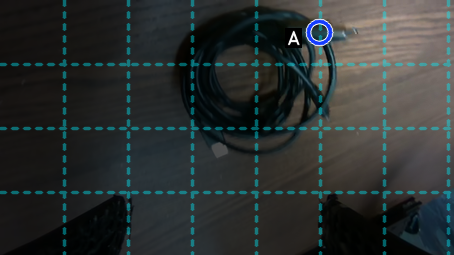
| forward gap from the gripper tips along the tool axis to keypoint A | 5 cm |
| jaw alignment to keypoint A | right by 5 cm and up by 6 cm |
